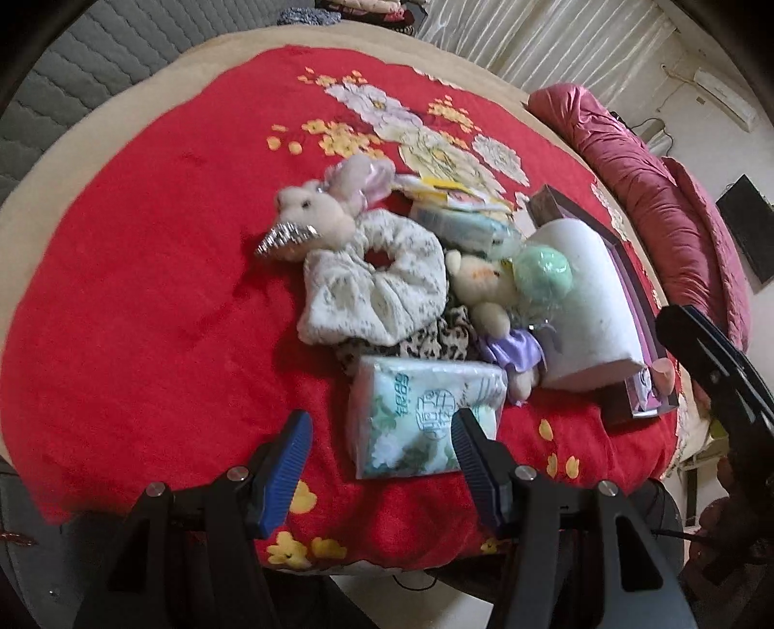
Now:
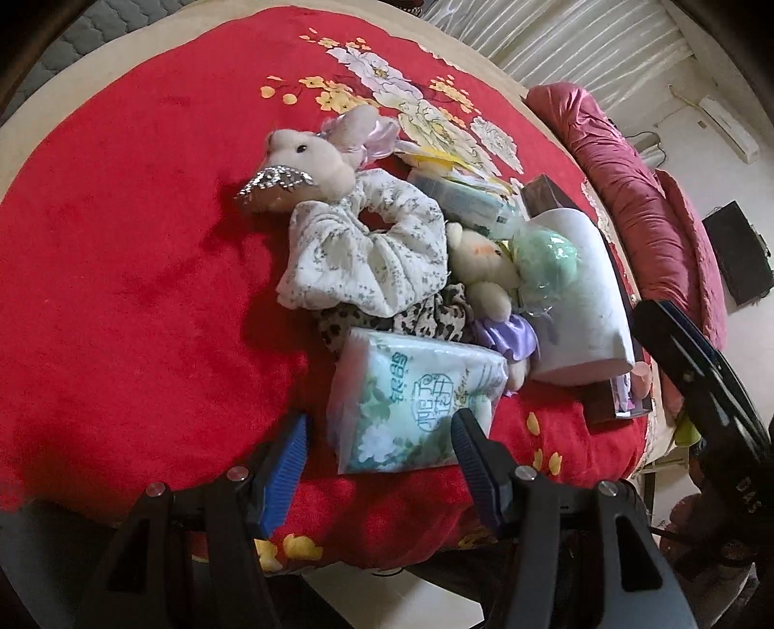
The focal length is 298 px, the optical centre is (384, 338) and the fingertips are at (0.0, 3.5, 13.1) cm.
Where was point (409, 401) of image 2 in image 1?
[414, 413]
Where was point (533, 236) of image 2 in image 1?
[526, 255]
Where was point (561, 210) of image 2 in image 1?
[558, 222]
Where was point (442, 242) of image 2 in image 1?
[440, 272]
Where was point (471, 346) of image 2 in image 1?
[470, 362]
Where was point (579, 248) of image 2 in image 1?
[575, 259]
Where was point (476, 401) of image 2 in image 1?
[479, 411]
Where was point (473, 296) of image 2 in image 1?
[475, 316]
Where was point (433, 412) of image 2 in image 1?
[438, 423]
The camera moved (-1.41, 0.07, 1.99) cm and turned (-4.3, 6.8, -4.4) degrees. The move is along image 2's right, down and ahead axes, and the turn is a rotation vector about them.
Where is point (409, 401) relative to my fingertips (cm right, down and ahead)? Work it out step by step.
Same point in image 1: (414, 413)
Lens distortion: small
Without the rotation = (414, 413) rotated by (4.3, -6.8, 4.4) degrees = (373, 390)
Parallax in x = 373 - 409 = -36 px
Pixels from centre = 373 - 384 = -11 px
Depth = (focal length * move right - pixels from centre * move ahead) / parallax = (298 * (-1.41) - (-11) * 1.99) / (-36) = (-420.18 - (-21.89)) / (-36) = -398.29 / (-36) = 11.1 cm
Right of the camera = (x - centre x) * depth / focal length = (409 - 384) * 11.1 / 298 = 0.9 cm
Down from the camera = (y - centre y) * depth / focal length = (401 - 338) * 11.1 / 298 = 2.3 cm
From the fingertips = (right, down, depth) - fingertips = (0.9, 2.3, 11.1) - (0.0, 3.5, 13.1) = (0.9, -1.2, -2.0) cm
Between the fingers? maybe
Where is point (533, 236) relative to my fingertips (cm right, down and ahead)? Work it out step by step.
Same point in image 1: (526, 255)
Lens distortion: too large to triangulate
Depth ≈ 14.9 cm
Right of the camera ≈ 8.6 cm
Down from the camera ≈ -5.9 cm
From the fingertips = (right, down, depth) - fingertips = (8.6, -5.9, 14.9) - (0.0, 3.5, 13.1) = (8.6, -9.4, 1.8) cm
Between the fingers? no
